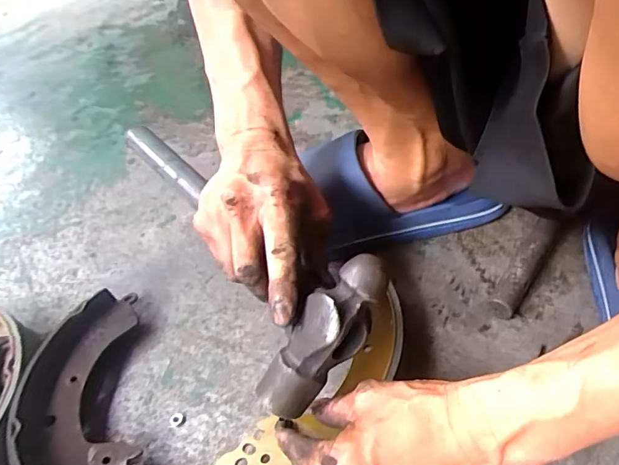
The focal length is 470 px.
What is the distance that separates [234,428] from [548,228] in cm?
32.6

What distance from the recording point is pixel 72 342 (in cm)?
43.7

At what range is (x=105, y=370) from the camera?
1.432 ft

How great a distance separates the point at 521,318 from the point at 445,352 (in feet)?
0.248

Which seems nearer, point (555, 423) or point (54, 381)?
point (555, 423)

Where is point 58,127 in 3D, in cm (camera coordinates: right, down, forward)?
(-33.6, -13.8, 75.7)

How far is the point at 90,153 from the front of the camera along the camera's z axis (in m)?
0.703

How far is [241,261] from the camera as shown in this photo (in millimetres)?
333

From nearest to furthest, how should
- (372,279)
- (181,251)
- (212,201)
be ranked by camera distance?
(372,279), (212,201), (181,251)

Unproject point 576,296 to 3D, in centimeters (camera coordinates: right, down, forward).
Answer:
(23.8, 5.7, 37.9)

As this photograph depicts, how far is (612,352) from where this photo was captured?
20.9cm

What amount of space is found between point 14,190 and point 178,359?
38.5 cm

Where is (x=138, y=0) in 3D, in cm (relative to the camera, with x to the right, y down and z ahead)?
(-32.0, -44.5, 107.5)

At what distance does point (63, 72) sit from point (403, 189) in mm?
697

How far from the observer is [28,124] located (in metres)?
0.800

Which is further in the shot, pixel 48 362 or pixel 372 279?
pixel 48 362

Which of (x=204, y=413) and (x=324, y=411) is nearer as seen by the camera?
(x=324, y=411)

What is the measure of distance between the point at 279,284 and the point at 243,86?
16.9cm

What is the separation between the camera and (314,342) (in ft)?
0.971

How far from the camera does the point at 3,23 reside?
1155 mm

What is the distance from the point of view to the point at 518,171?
22.9 centimetres

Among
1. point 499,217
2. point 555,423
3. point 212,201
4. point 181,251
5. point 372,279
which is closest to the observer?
point 555,423

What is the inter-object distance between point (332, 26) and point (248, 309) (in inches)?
10.88
